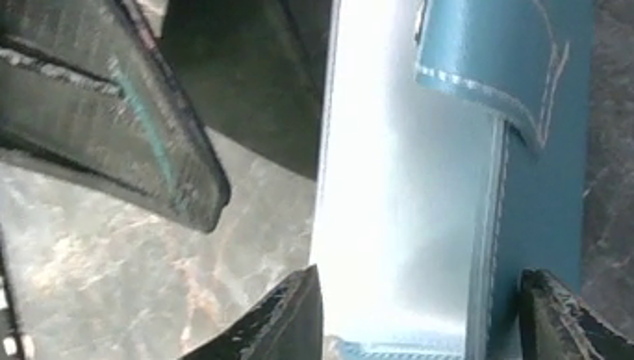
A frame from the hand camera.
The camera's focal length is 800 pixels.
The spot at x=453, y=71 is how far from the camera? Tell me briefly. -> Close to 0.128 metres.
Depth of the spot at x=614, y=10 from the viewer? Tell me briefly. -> 0.204 metres, roughly.
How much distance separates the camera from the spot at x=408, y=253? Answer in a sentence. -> The spot at x=408, y=253 sits about 0.158 metres away.
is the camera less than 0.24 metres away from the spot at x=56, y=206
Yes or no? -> No.
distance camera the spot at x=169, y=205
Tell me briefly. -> Maybe 0.188 metres.
